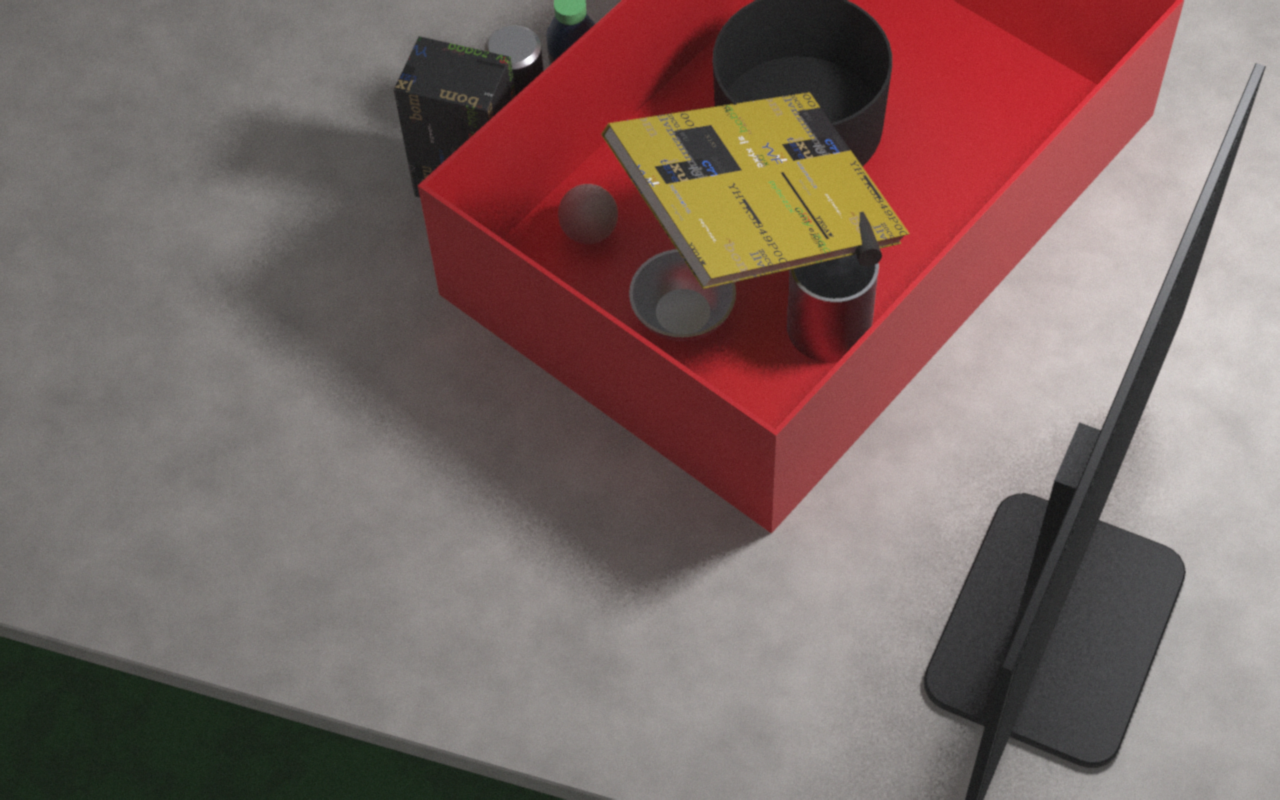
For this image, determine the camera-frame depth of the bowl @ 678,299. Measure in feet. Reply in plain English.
From the viewpoint of this photo, the bowl @ 678,299 is 6.6 feet away.

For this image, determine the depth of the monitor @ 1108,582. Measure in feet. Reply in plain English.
From the viewpoint of this photo, the monitor @ 1108,582 is 6.1 feet away.

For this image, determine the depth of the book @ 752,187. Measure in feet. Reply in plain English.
From the viewpoint of this photo, the book @ 752,187 is 6.1 feet away.

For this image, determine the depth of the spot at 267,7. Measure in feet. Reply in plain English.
From the viewpoint of this photo, the spot at 267,7 is 7.3 feet away.

